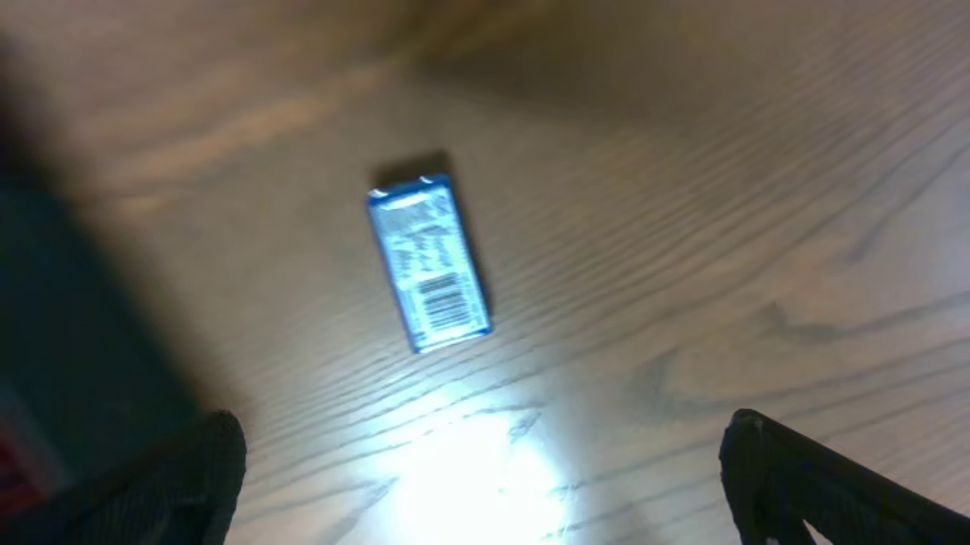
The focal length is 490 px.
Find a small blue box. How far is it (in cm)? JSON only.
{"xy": [416, 217], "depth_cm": 21.7}
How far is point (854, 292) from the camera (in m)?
0.25
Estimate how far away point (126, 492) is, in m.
0.07
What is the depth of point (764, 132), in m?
0.24
